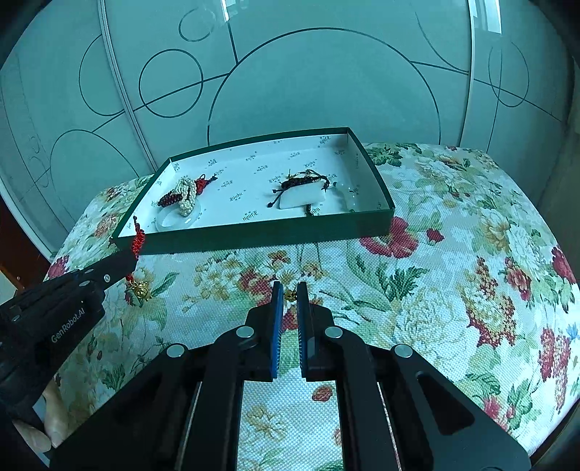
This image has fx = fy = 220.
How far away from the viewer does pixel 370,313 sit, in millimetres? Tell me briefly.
Relative to the camera, pixel 370,313 sits at a depth of 162 mm.
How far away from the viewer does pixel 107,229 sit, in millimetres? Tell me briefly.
Relative to the camera, pixel 107,229 sits at a depth of 305 mm.
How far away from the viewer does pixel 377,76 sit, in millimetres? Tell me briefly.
Relative to the camera, pixel 377,76 sits at a depth of 307 mm.
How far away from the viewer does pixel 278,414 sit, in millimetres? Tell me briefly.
Relative to the camera, pixel 278,414 sits at a depth of 117 mm.
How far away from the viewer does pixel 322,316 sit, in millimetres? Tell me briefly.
Relative to the camera, pixel 322,316 sits at a depth of 90 mm.
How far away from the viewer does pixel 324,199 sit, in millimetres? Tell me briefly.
Relative to the camera, pixel 324,199 sits at a depth of 249 mm.
